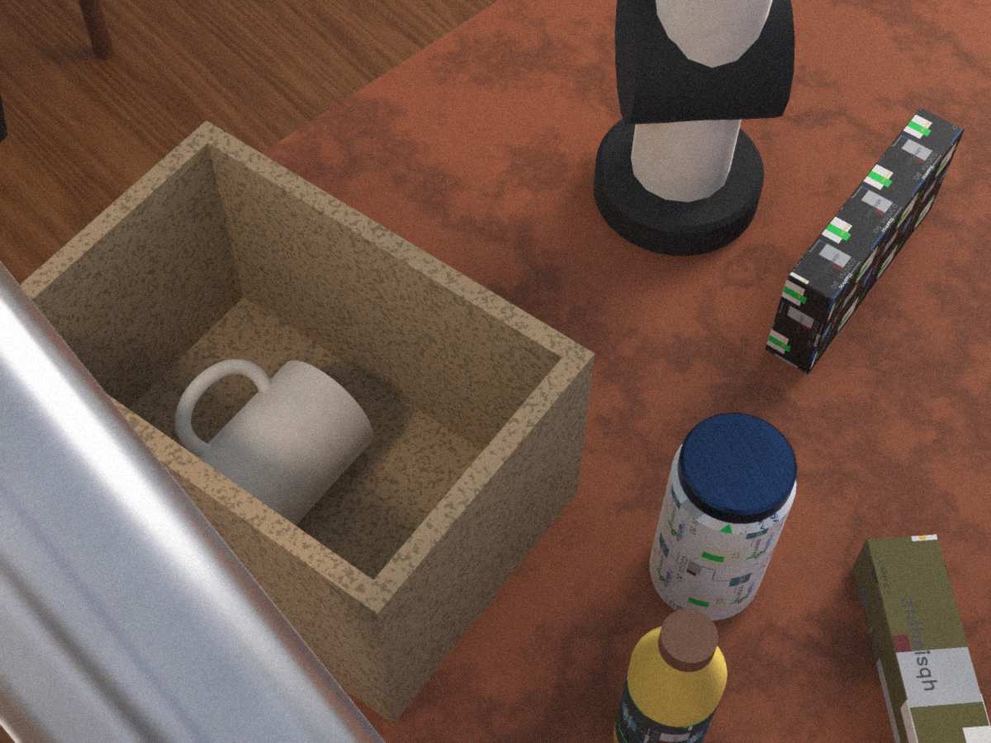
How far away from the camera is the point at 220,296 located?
3.374ft

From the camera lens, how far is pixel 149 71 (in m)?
2.063

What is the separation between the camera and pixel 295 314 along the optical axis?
1.020 m

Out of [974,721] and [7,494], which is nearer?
[7,494]

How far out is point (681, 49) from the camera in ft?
3.083

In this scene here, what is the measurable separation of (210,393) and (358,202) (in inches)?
7.82

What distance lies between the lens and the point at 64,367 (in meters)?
0.360

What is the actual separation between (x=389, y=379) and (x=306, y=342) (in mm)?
76

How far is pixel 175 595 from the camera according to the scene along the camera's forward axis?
34.7cm

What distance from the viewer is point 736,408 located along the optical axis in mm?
1013

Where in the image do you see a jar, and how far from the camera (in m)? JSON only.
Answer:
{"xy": [723, 514], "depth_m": 0.806}

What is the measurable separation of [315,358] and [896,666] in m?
0.443

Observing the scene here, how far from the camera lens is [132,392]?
0.996 m

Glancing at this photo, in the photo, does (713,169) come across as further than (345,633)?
Yes

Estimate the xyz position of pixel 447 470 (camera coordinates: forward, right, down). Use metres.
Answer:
(0.979, -0.033, 0.067)

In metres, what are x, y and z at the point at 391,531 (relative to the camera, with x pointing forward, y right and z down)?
(0.954, -0.069, 0.105)

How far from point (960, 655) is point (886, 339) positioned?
0.854 feet

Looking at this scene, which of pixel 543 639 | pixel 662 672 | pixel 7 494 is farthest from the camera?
pixel 543 639

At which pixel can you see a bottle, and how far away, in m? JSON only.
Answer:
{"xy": [672, 683], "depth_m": 0.764}
